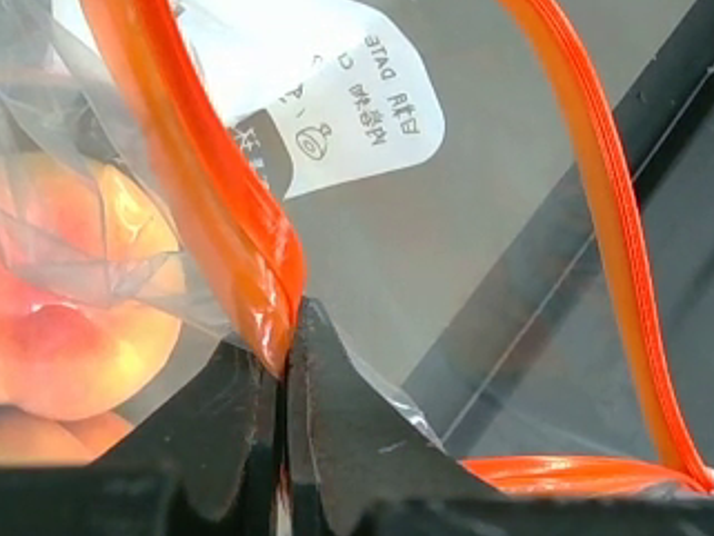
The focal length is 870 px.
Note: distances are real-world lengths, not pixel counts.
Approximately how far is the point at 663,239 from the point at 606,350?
2.31 inches

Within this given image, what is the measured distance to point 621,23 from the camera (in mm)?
394

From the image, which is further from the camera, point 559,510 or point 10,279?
point 10,279

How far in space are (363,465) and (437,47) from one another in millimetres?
290

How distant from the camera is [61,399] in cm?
23.2

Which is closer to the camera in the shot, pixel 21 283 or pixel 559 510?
pixel 559 510

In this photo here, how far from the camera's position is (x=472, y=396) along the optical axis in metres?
0.362

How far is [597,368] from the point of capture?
386 mm

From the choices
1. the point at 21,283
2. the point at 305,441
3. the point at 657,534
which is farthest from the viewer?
the point at 21,283

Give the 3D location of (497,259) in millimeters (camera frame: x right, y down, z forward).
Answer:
(57, -4, 366)

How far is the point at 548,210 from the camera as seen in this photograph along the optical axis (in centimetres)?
37.8

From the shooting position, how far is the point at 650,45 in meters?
0.402

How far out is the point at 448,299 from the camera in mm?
356

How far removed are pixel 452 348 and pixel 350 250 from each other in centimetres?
6.1

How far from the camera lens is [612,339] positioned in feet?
1.277

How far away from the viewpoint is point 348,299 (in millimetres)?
334

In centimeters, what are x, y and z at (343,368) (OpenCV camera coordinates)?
(-0.2, 1.2, 11.1)

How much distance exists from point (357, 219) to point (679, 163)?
0.543 feet

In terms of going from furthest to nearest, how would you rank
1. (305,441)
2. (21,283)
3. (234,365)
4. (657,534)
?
(21,283) → (234,365) → (305,441) → (657,534)

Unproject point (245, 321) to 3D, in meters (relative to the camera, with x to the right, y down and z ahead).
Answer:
(-0.016, 0.007, 0.121)

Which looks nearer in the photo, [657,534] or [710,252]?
[657,534]

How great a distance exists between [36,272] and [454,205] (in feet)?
0.601

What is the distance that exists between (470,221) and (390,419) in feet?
0.886
